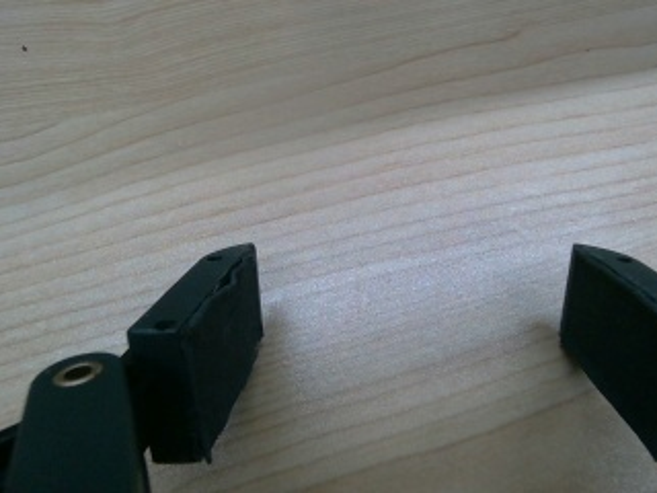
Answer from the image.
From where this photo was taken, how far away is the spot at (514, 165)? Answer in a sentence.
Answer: The picture puts the spot at (514, 165) at a depth of 12.7cm.
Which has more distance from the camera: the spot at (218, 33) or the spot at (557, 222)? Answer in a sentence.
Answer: In this photo, of the spot at (557, 222) and the spot at (218, 33), the more distant one is the spot at (218, 33).
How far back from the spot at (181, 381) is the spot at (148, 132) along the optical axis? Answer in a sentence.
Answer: The spot at (148, 132) sits deeper in the scene than the spot at (181, 381), by 7.8cm.
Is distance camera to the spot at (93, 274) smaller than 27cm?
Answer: Yes.
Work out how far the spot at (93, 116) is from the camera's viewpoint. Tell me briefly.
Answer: The spot at (93, 116) lies at roughly 14.9cm from the camera.
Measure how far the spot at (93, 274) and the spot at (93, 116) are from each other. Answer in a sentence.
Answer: The 3D distance between the spot at (93, 274) and the spot at (93, 116) comes to 5.9cm.
